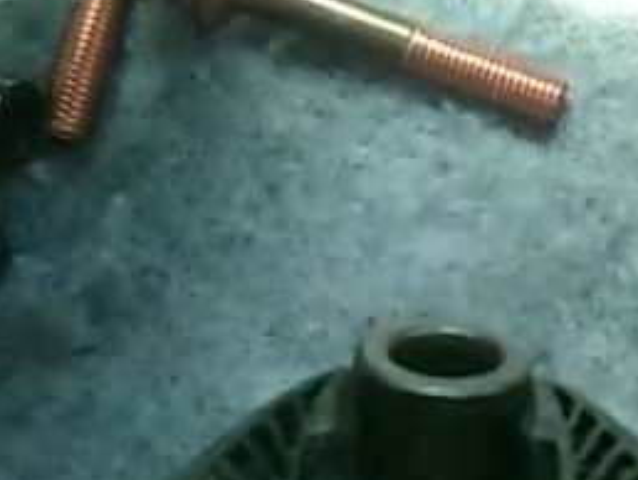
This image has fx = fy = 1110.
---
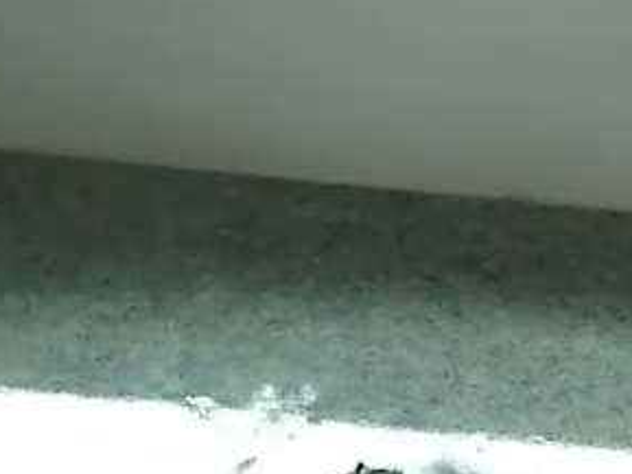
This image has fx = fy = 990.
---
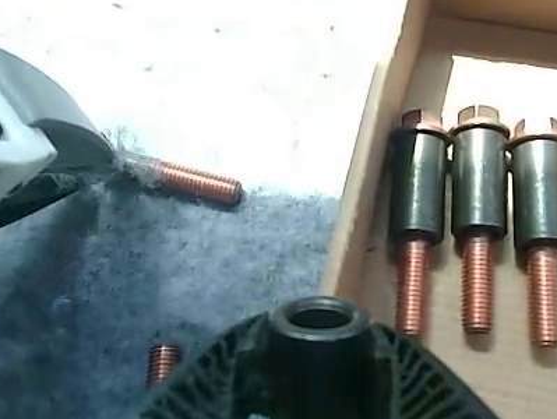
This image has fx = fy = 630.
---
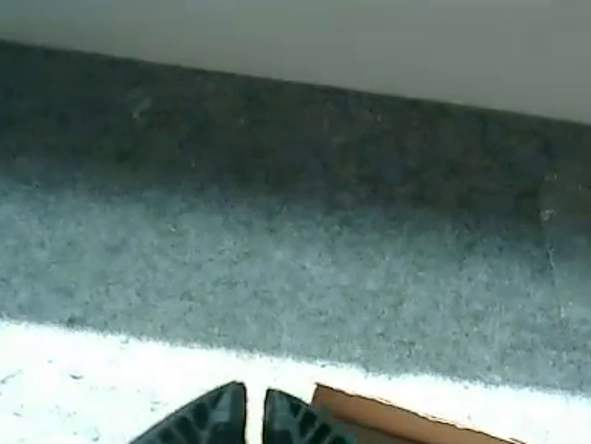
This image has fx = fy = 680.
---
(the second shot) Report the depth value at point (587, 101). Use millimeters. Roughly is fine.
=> The camera is 483 mm from point (587, 101).
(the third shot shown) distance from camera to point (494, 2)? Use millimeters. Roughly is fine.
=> Somewhere near 226 mm.
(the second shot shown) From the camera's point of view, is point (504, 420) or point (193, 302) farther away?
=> Point (193, 302) is farther.
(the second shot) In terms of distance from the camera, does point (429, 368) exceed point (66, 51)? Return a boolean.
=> False
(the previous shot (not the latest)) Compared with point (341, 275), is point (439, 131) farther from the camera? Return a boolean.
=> True
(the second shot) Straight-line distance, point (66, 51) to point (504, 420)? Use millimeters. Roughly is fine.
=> roughly 289 mm
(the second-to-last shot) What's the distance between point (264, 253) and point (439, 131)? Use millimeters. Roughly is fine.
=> Roughly 71 mm.
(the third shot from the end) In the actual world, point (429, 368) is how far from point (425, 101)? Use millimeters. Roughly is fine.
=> Somewhere around 155 mm.
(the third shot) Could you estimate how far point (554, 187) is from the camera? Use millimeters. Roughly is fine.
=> About 192 mm.
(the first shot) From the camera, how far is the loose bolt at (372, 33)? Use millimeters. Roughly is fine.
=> The camera is 200 mm from the loose bolt at (372, 33).
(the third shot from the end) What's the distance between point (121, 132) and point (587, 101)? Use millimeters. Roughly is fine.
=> Approximately 239 mm.
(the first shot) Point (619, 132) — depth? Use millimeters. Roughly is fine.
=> Point (619, 132) sits about 197 mm away.
